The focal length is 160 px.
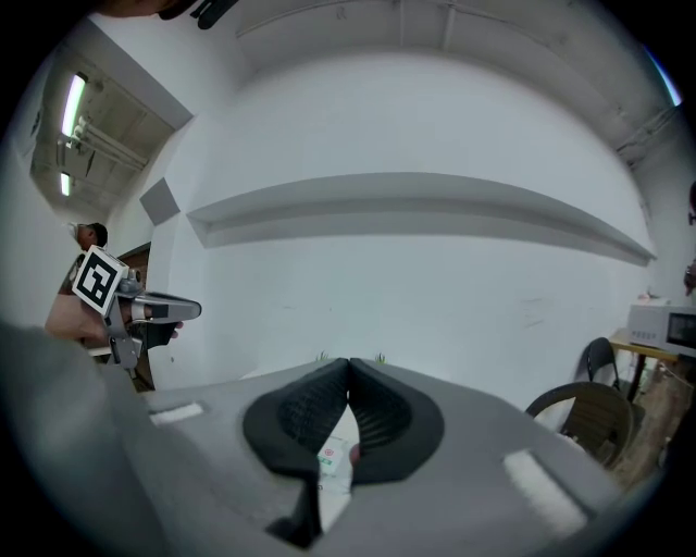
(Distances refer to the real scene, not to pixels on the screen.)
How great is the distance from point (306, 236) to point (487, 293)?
77.6 cm

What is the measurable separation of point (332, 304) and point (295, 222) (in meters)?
0.387

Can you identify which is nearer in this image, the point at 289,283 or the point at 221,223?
the point at 289,283

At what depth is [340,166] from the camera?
492 mm

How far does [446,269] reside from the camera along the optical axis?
22.47 inches

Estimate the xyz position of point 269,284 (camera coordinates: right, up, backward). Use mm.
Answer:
(-345, -28, -670)

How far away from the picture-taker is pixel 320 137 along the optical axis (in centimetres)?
52.2

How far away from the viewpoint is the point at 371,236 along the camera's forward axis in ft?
2.049

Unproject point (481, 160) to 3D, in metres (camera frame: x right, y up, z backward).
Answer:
(0.483, 0.430, -0.424)

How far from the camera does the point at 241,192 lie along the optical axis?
0.550m

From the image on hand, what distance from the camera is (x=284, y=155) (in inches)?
21.13

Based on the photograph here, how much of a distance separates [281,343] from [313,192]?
628 millimetres

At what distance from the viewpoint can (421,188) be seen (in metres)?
0.538

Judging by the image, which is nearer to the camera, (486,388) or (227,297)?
(486,388)

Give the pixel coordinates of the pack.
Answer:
(334,462)

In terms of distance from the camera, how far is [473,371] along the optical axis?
20.20 inches

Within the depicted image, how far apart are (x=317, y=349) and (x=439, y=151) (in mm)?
869
